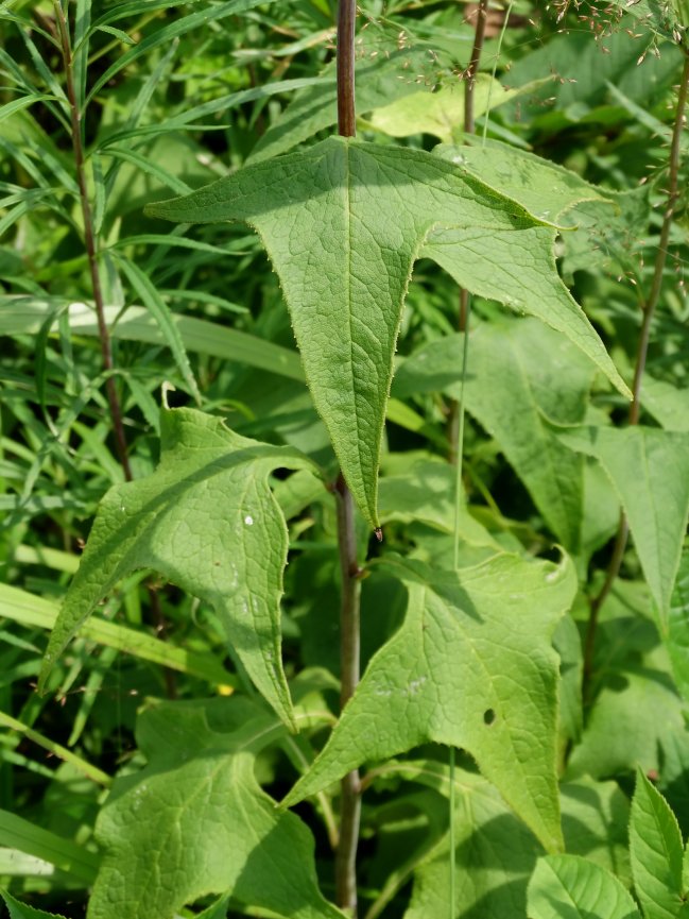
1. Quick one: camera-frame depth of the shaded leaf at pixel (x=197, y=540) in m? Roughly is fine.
0.61 m
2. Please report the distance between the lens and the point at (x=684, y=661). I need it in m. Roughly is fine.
0.76 m
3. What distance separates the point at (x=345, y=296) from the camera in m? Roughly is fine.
0.53 m
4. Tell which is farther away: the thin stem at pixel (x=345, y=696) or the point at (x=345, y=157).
the thin stem at pixel (x=345, y=696)
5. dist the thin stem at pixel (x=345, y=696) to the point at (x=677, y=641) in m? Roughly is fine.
0.17 m
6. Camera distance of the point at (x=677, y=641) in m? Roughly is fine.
0.76 m
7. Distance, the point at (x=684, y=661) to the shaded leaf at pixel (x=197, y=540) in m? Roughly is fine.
0.27 m
